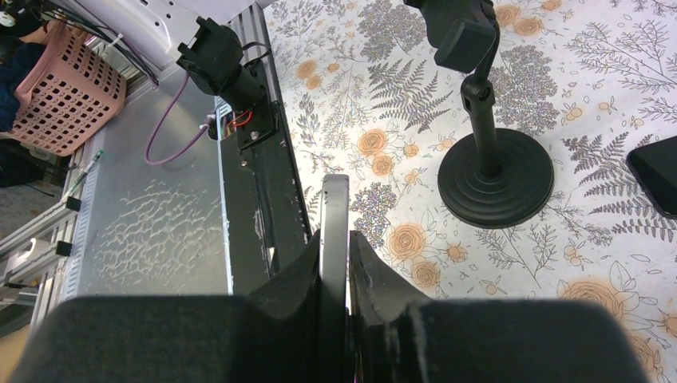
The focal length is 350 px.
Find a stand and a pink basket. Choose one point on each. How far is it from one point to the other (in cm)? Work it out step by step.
Stand: pixel (496, 173), depth: about 34.5 cm
Pink basket: pixel (71, 91), depth: about 74.3 cm
Offset across the image: about 77.2 cm
Depth offset = 74.3 - 34.5 = 39.8 cm
Total distance = sqrt(offset across the image^2 + depth offset^2) = sqrt(77.2^2 + 39.8^2) = 86.9 cm
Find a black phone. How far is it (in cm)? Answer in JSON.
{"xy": [652, 159], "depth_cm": 30.4}
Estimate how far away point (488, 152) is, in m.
0.31
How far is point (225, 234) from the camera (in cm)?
50.2
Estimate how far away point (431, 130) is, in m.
0.43
